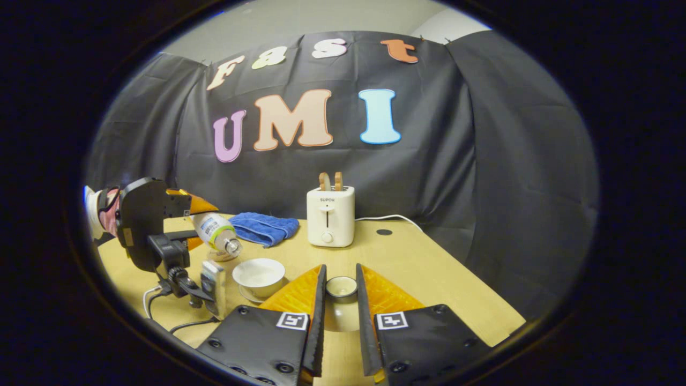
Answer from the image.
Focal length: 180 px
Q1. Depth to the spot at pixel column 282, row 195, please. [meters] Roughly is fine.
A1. Approximately 0.80 m.

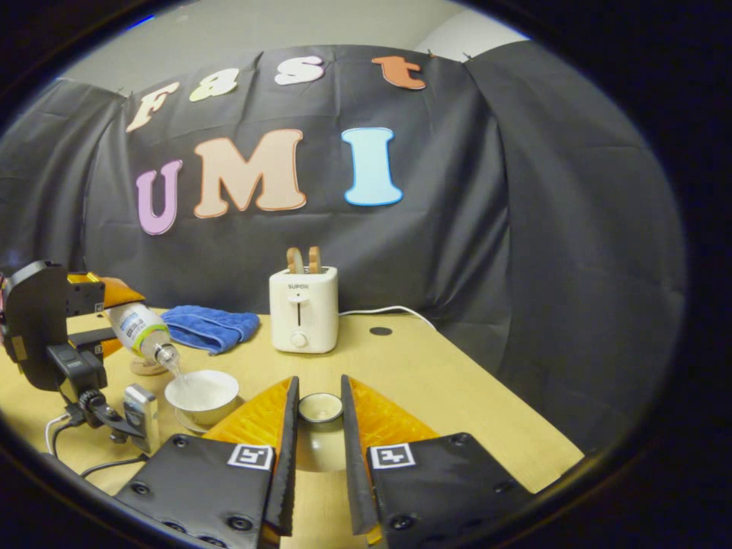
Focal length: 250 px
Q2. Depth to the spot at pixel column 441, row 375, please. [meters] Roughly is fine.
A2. Approximately 0.38 m.

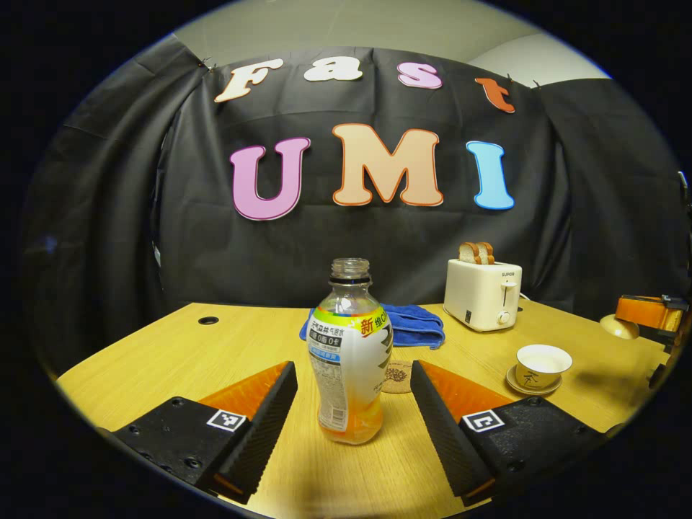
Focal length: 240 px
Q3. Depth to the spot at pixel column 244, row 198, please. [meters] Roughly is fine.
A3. Approximately 0.63 m.

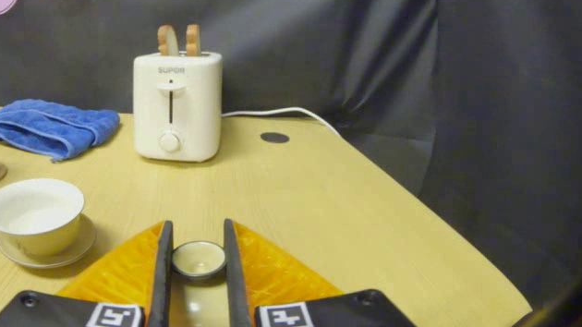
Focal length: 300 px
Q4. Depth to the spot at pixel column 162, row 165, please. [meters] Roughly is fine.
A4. Approximately 0.42 m.

